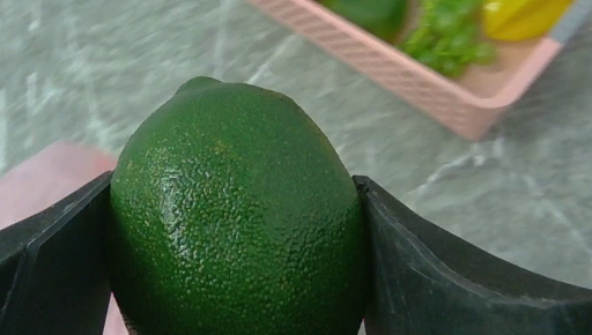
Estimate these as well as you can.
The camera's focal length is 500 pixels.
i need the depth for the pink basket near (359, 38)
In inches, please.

14.1

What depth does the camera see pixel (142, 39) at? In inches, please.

20.0

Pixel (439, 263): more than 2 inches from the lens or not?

Yep

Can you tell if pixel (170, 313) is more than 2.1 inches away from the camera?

Yep

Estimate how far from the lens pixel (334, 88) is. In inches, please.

17.2

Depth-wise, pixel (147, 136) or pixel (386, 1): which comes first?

pixel (147, 136)

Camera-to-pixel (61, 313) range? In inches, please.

3.8

